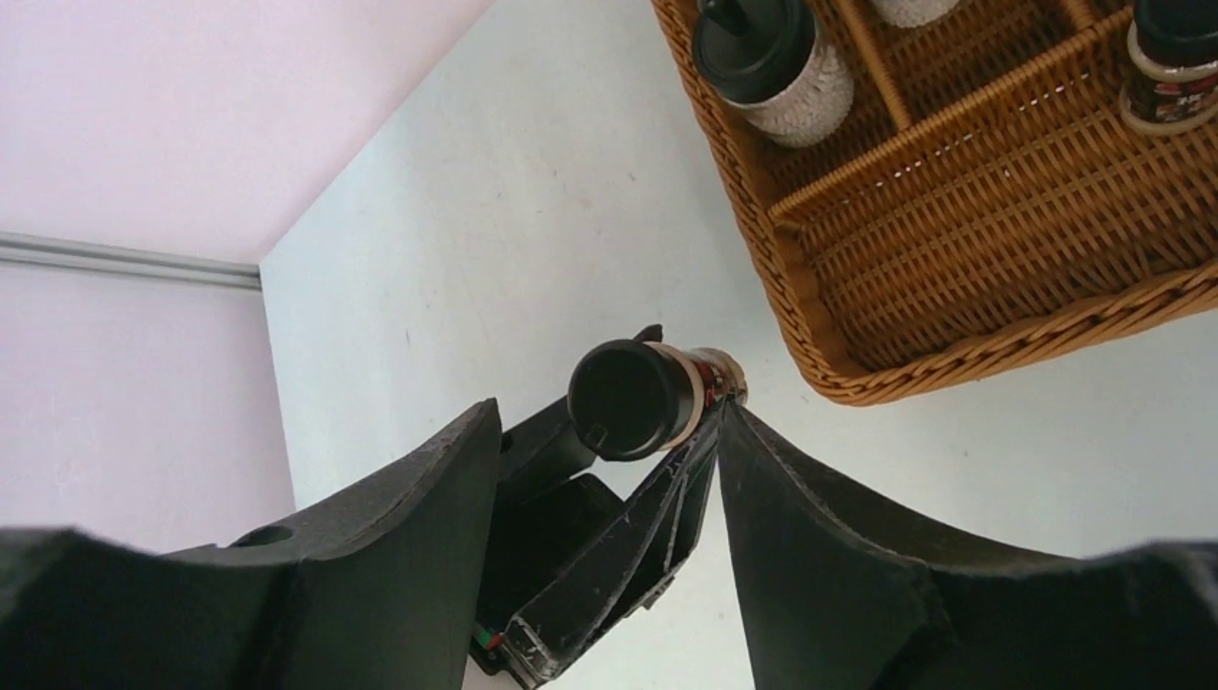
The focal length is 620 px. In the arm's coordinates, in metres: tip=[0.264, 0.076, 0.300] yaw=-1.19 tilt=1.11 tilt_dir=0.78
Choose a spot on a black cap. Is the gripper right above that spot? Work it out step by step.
Black cap: at (754, 35)
Going straight down, the gripper lands at: (880, 402)
Offset right in the image ~ -0.038 m
Offset up in the image ~ 0.190 m
Image right, in the arm's axes = (cos(yaw), sin(yaw)) = (cos(-1.19), sin(-1.19)) = (0.372, -0.928)
Image up, in the arm's axes = (-sin(yaw), cos(yaw)) = (0.928, 0.372)
Move = offset right * image right + offset up * image up = -0.038 * (0.372, -0.928) + 0.190 * (0.928, 0.372) = (0.162, 0.106) m
New position = tip + move = (0.264, 0.076) + (0.162, 0.106) = (0.426, 0.182) m
Distance to move = sqrt(0.162**2 + 0.106**2) = 0.194 m
Lined up (within 0.02 m)? 0.194 >= 0.02, so no
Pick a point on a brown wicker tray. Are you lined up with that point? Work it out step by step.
Brown wicker tray: at (983, 236)
Going straight down, the gripper lands at: (880, 402)
Offset right in the image ~ 0.045 m
Offset up in the image ~ 0.093 m
Image right, in the arm's axes = (cos(yaw), sin(yaw)) = (cos(-1.19), sin(-1.19)) = (0.372, -0.928)
Image up, in the arm's axes = (-sin(yaw), cos(yaw)) = (0.928, 0.372)
Move = offset right * image right + offset up * image up = 0.045 * (0.372, -0.928) + 0.093 * (0.928, 0.372) = (0.103, -0.007) m
New position = tip + move = (0.264, 0.076) + (0.103, -0.007) = (0.367, 0.069) m
Distance to move = sqrt(0.103**2 + (-0.007)**2) = 0.103 m
Lined up (within 0.02 m)? 0.103 >= 0.02, so no
